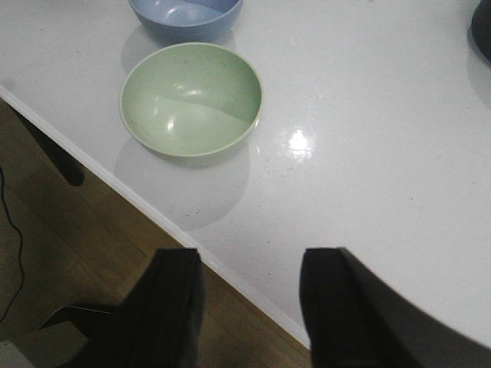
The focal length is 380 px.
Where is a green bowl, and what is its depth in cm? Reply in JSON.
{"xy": [189, 100], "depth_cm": 40.2}
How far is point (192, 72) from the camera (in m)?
0.40
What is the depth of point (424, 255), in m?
0.35
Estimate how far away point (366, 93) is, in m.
0.43
